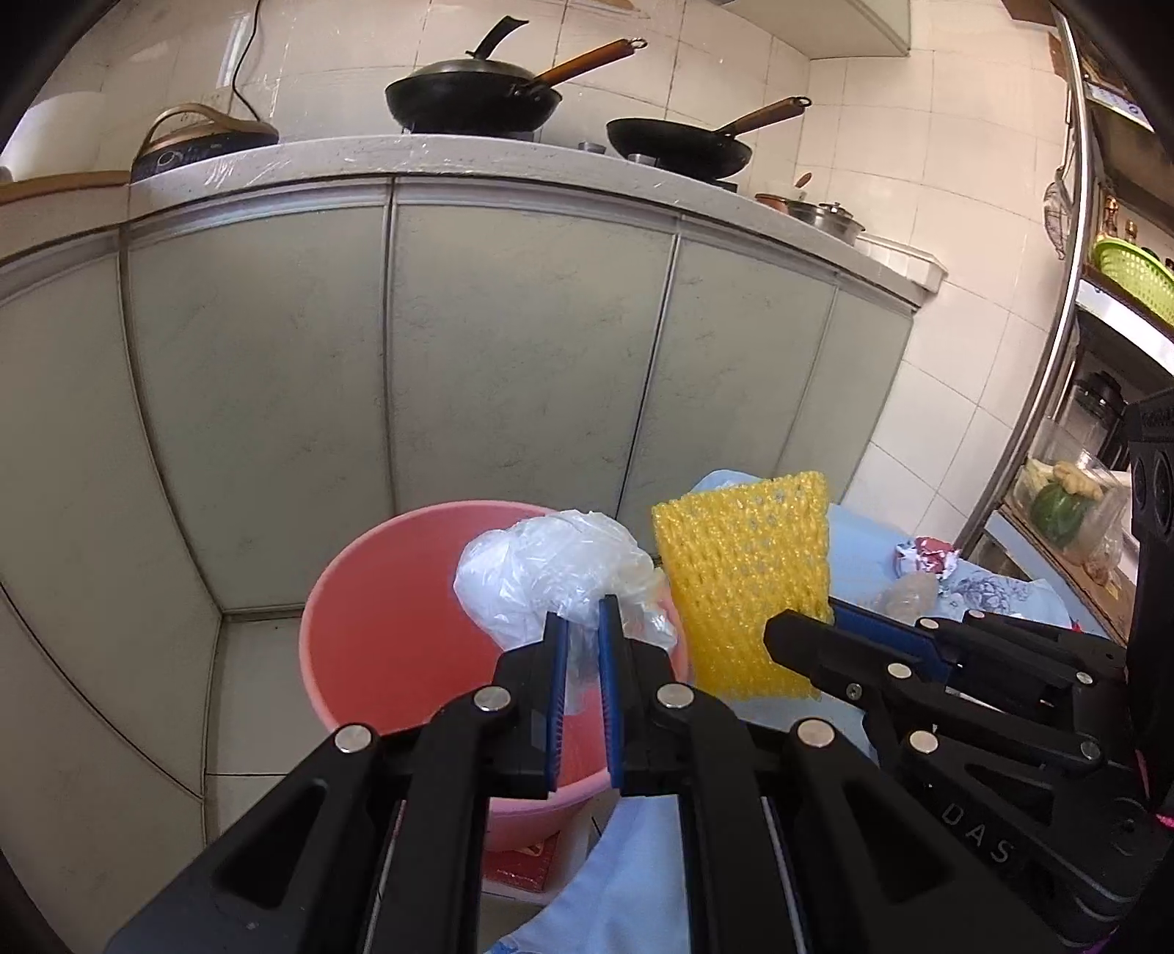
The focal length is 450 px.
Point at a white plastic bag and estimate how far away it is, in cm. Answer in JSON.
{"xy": [564, 561], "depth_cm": 12.1}
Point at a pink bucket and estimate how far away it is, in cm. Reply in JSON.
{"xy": [389, 643], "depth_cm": 30.8}
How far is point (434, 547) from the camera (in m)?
0.324
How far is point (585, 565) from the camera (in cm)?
12.1
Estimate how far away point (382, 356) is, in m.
0.523
